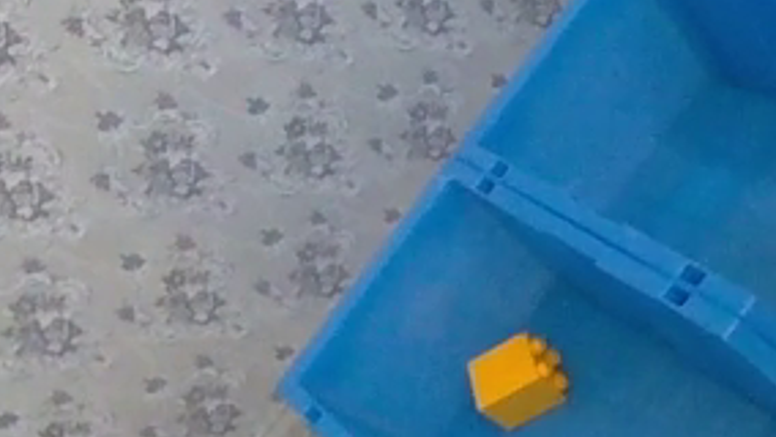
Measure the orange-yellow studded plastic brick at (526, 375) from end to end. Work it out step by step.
Real size ≈ 5.2 cm
Edge pixels: (475, 404), (559, 358)
Size in pixels = sqrt((559 - 475)^2 + (404 - 358)^2) = 96 px
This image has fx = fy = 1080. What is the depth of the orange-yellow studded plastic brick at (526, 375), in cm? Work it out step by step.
Distance = focal length * real size / size in pixels = 1080 * 5.2 / 96 = 58.5 cm
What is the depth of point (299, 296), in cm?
70.5
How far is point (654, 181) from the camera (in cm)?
62.3
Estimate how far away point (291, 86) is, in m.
0.64
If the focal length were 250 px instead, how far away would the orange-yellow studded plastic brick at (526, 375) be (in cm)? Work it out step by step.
Distance = focal length * real size / size in pixels = 250 * 5.2 / 96 = 13.5 cm
